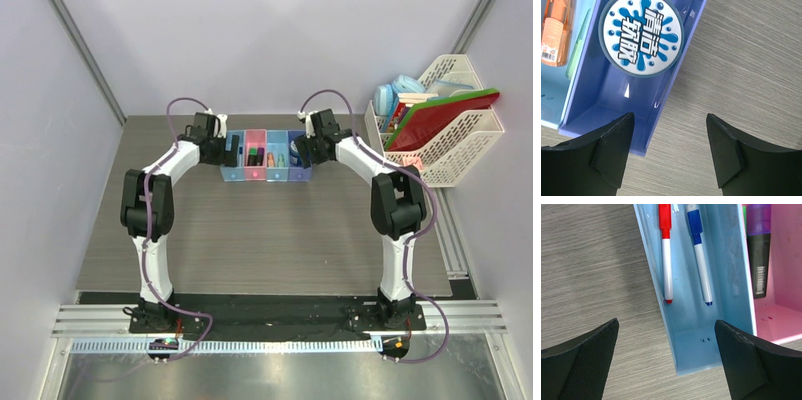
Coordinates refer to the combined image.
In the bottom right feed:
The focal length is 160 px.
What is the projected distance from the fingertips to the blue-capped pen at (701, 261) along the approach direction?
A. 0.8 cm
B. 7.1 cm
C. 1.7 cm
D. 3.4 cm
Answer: B
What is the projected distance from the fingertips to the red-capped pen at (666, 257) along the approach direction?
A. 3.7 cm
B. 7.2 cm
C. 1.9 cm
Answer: B
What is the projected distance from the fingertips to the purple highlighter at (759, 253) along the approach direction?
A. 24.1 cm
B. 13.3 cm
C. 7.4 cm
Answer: C
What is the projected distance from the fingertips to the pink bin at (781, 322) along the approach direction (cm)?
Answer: 0.5 cm.
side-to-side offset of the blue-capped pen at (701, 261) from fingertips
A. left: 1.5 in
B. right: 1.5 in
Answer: B
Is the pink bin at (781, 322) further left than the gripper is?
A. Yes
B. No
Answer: B
